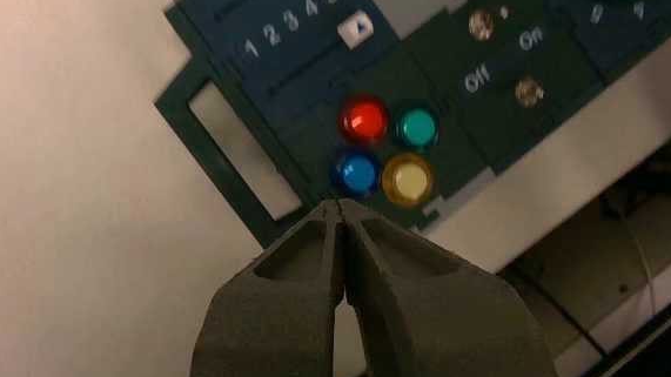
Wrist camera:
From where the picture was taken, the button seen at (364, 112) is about 30.9 centimetres away.
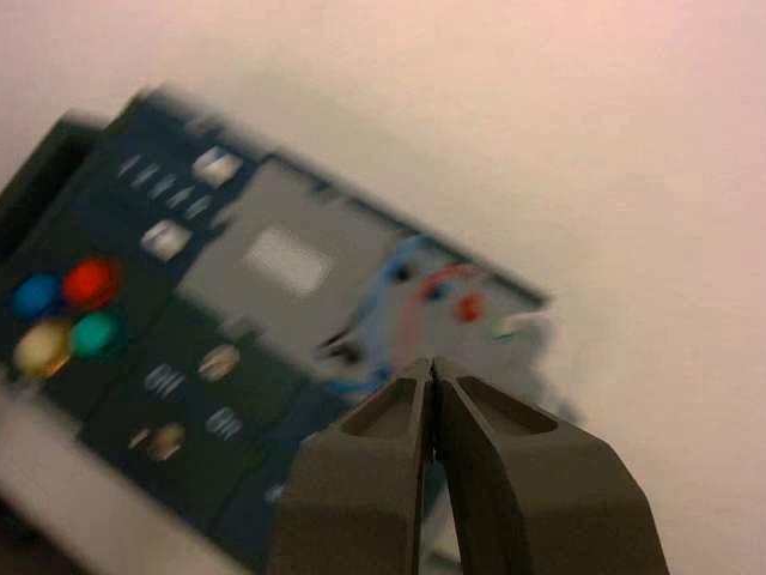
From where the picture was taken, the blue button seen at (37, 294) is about 31.0 centimetres away.
